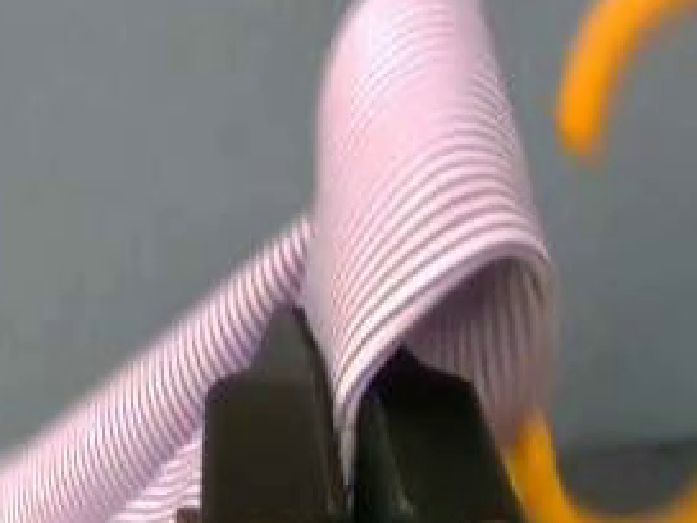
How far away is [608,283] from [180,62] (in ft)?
1.054

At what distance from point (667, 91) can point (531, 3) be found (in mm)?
107

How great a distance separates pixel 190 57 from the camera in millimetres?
455

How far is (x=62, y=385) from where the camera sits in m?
0.533

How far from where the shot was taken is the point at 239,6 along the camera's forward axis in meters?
0.451

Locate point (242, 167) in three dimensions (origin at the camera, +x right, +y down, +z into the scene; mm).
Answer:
(-64, -41, 493)

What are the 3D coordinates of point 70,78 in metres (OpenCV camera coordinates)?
(-0.150, -0.074, 0.442)

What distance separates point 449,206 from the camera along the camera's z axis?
0.130 metres

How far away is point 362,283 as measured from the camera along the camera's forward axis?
128mm

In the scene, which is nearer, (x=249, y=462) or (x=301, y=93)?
(x=249, y=462)

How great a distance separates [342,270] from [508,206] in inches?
1.03

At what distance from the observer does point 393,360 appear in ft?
0.418

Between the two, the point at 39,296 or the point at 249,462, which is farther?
the point at 39,296

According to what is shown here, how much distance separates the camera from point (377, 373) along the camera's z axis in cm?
12.4

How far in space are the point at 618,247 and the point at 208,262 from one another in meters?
0.277

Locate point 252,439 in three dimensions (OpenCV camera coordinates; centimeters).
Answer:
(-1.3, 1.8, 11.1)

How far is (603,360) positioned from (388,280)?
0.545 metres

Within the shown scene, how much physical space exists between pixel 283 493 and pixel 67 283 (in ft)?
1.402

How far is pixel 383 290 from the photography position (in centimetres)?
12.6

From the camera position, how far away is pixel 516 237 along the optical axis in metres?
0.130
